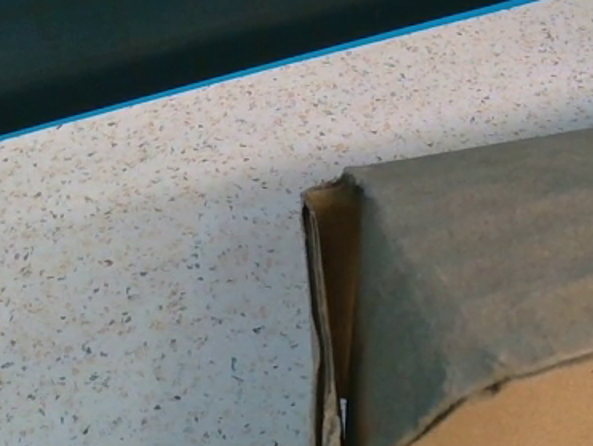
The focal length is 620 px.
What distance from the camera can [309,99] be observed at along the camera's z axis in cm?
36.3

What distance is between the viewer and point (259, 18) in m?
0.383

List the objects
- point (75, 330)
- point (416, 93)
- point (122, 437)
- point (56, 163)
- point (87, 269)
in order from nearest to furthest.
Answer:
point (122, 437)
point (75, 330)
point (87, 269)
point (56, 163)
point (416, 93)

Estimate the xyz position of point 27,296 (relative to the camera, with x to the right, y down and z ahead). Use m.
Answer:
(-0.120, 0.034, 0.288)

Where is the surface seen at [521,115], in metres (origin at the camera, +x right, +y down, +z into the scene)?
(0.127, -0.060, 0.347)

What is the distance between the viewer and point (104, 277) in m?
0.292

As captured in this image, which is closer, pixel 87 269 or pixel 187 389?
pixel 187 389

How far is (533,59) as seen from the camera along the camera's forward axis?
0.377 metres

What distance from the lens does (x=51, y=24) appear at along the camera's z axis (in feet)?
1.127

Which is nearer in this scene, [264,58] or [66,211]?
[66,211]

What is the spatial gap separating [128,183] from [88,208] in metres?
0.024

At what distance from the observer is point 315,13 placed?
1.292ft

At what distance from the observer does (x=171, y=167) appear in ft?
1.098

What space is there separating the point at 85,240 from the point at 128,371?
7.7cm

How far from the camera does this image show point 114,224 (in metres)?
0.312

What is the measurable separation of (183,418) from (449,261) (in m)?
0.196

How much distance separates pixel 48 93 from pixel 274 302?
0.633ft

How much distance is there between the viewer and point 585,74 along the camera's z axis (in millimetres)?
368

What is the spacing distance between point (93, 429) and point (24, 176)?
0.494 ft

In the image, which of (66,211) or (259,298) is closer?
(259,298)

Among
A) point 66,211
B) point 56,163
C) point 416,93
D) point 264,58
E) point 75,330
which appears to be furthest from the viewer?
point 264,58

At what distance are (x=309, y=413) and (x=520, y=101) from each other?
0.221 m

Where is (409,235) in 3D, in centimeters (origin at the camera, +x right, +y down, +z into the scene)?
(1.5, 0.2, 8.0)
